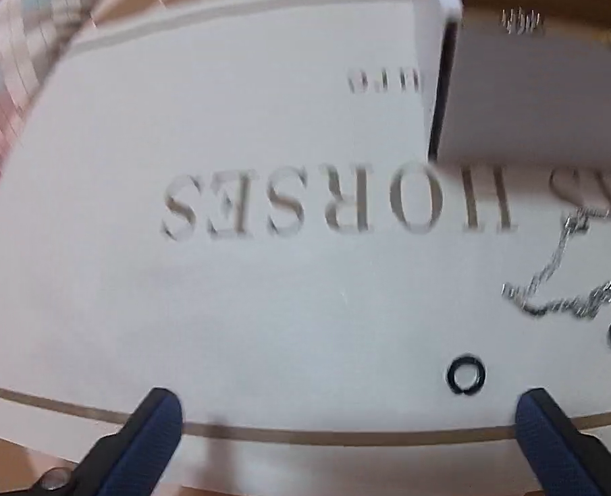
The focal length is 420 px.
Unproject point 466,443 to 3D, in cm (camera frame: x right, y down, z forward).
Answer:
(5.2, 6.4, 11.7)

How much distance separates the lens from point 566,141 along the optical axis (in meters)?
0.13

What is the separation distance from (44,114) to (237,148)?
15.4 cm

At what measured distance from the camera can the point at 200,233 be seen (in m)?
0.16

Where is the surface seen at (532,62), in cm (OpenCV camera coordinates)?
(6.6, -5.7, 10.1)

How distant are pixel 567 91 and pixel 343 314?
108 millimetres

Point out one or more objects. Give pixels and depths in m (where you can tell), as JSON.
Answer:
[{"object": "silver chain", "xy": [579, 278]}, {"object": "white cardboard box", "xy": [601, 110], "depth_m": 0.112}, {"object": "cloth", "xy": [208, 285], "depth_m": 0.154}]

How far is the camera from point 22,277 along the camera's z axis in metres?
0.17

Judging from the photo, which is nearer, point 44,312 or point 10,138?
point 44,312

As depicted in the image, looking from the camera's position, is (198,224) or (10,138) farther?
(10,138)

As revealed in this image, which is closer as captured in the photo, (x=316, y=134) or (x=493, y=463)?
(x=493, y=463)

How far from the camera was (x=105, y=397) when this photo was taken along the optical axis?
144 millimetres

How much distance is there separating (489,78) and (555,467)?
112 mm

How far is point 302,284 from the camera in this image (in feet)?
0.49

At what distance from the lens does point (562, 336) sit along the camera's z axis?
0.406ft

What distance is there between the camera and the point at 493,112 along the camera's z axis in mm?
126

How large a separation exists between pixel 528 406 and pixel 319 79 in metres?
0.16

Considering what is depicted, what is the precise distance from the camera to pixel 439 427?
12.1cm
